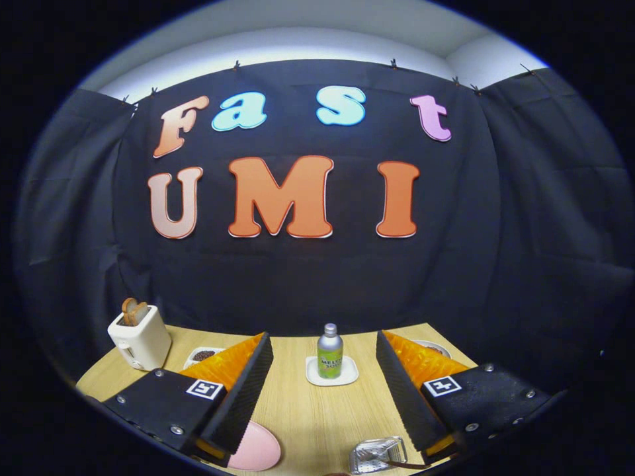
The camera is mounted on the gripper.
- Locate a small white dish and estimate the distance from the camera (centimetres).
- (314, 377), 44.3cm
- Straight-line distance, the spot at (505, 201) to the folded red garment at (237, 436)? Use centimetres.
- Folded red garment not found.
